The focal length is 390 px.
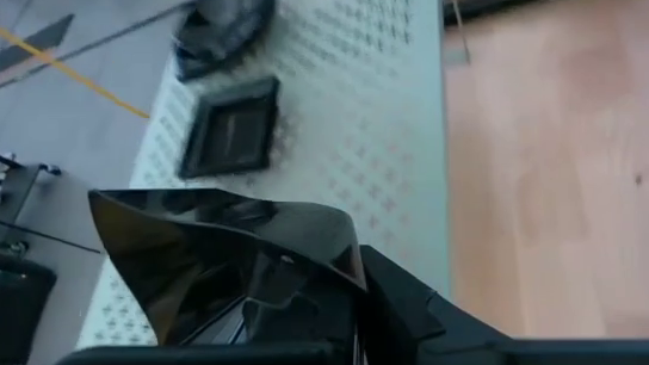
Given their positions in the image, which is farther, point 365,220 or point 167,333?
point 365,220

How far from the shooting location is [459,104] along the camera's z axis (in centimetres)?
35.9

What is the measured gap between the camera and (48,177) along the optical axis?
2474mm

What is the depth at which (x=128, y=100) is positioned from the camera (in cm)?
241.1

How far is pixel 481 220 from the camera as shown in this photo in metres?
0.308

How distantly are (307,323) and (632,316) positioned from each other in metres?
0.270

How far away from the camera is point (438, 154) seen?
179mm

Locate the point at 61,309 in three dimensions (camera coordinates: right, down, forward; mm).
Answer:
(-1308, 631, 1849)

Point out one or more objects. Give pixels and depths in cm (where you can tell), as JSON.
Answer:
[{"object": "square plate", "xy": [233, 129], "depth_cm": 23.6}, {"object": "wavy black plate", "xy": [233, 265]}]

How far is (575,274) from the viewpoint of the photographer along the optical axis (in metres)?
0.264

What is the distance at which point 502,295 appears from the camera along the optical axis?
27.9cm

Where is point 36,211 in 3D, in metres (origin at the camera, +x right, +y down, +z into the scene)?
(-1.823, 0.184, 2.363)

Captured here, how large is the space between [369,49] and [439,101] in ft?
0.199

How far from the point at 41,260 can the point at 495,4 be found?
2.556 metres

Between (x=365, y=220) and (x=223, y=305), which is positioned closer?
(x=223, y=305)

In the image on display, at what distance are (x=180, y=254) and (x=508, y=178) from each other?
27.7 centimetres

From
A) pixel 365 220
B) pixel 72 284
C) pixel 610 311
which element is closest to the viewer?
pixel 365 220

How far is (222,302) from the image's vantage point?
0.111 metres
